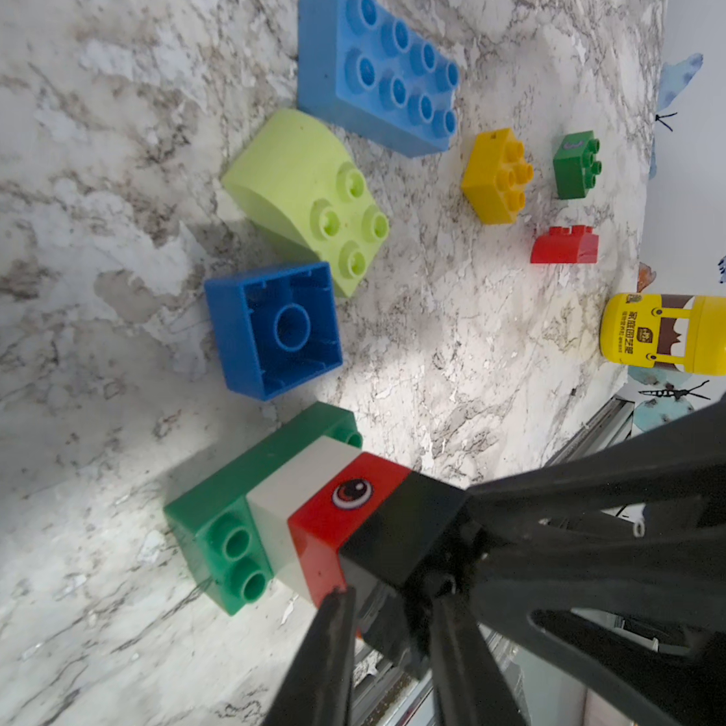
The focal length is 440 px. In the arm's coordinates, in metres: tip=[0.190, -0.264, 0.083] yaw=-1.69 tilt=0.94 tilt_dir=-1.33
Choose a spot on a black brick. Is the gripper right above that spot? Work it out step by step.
Black brick: at (405, 512)
Going straight down, the gripper lands at: (377, 604)
Error right in the image ≈ 0.018 m
Error up in the image ≈ 0.011 m
Image right, in the arm's axes = (cos(yaw), sin(yaw)) = (cos(-1.69), sin(-1.69)) = (-0.119, -0.993)
Image up, in the arm's axes = (-sin(yaw), cos(yaw)) = (0.993, -0.119)
Move = error right · image right + error up · image up = 0.018 · (-0.119, -0.993) + 0.011 · (0.993, -0.119) = (0.009, -0.019) m
Target = tip + move = (0.190, -0.264) + (0.009, -0.019) = (0.199, -0.283) m
Length of the move = √(0.009² + (-0.019)²) = 0.021 m
Lined up (within 0.02 m)? 0.021 ≥ 0.02, so no
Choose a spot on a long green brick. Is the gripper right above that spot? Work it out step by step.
Long green brick: at (224, 504)
Going straight down, the gripper lands at: (377, 604)
Error right in the image ≈ -0.004 m
Error up in the image ≈ 0.007 m
Image right, in the arm's axes = (cos(yaw), sin(yaw)) = (cos(-1.69), sin(-1.69)) = (-0.119, -0.993)
Image up, in the arm's axes = (-sin(yaw), cos(yaw)) = (0.993, -0.119)
Move = error right · image right + error up · image up = -0.004 · (-0.119, -0.993) + 0.007 · (0.993, -0.119) = (0.007, 0.003) m
Target = tip + move = (0.190, -0.264) + (0.007, 0.003) = (0.197, -0.261) m
Length of the move = √(0.007² + 0.003²) = 0.008 m
Lined up (within 0.02 m)? 0.008 < 0.02, so yes
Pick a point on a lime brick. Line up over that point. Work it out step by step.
Lime brick: at (307, 198)
Going straight down, the gripper lands at: (377, 604)
Error right in the image ≈ 0.029 m, after correcting for the viewing angle (in raw pixels, the point is left of the landing spot)
Error up in the image ≈ 0.089 m
Image right, in the arm's axes = (cos(yaw), sin(yaw)) = (cos(-1.69), sin(-1.69)) = (-0.119, -0.993)
Image up, in the arm's axes = (-sin(yaw), cos(yaw)) = (0.993, -0.119)
Move = error right · image right + error up · image up = 0.029 · (-0.119, -0.993) + 0.089 · (0.993, -0.119) = (0.085, -0.039) m
Target = tip + move = (0.190, -0.264) + (0.085, -0.039) = (0.275, -0.303) m
Length of the move = √(0.085² + (-0.039)²) = 0.094 m
Lined up already (within 0.02 m)? 0.094 ≥ 0.02, so no
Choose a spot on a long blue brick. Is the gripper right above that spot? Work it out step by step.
Long blue brick: at (379, 67)
Going straight down, the gripper lands at: (377, 604)
Error right in the image ≈ 0.060 m
Error up in the image ≈ 0.132 m
Image right, in the arm's axes = (cos(yaw), sin(yaw)) = (cos(-1.69), sin(-1.69)) = (-0.119, -0.993)
Image up, in the arm's axes = (-sin(yaw), cos(yaw)) = (0.993, -0.119)
Move = error right · image right + error up · image up = 0.060 · (-0.119, -0.993) + 0.132 · (0.993, -0.119) = (0.124, -0.075) m
Target = tip + move = (0.190, -0.264) + (0.124, -0.075) = (0.314, -0.339) m
Length of the move = √(0.124² + (-0.075)²) = 0.145 m
Lined up (within 0.02 m)? 0.145 ≥ 0.02, so no
